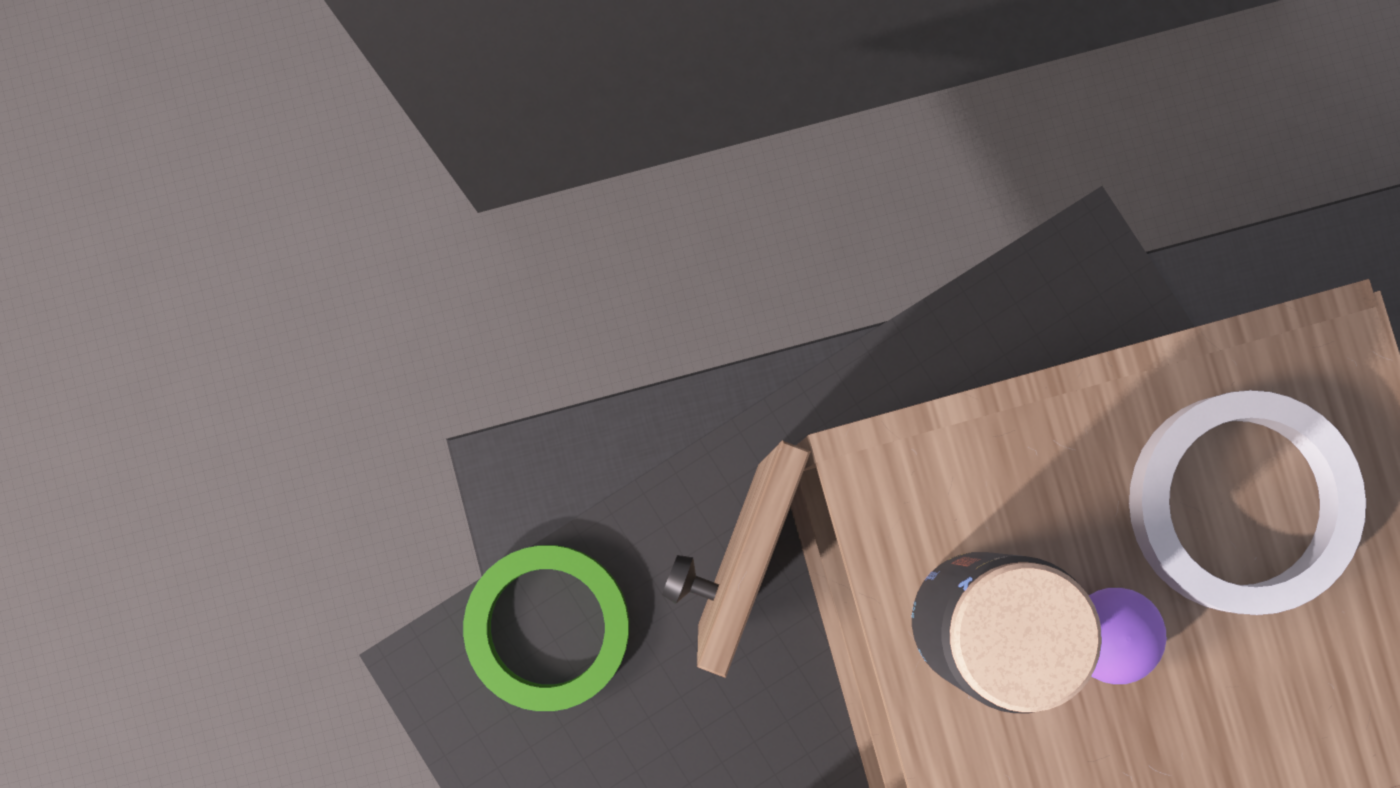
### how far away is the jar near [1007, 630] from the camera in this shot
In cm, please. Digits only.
70.1

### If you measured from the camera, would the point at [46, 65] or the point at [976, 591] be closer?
point at [976, 591]

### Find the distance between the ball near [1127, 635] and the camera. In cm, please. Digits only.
78.6

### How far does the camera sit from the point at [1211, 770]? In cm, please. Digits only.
82.5

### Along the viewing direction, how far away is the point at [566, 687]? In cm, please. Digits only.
115.3

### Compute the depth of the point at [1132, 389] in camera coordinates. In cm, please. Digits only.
83.7

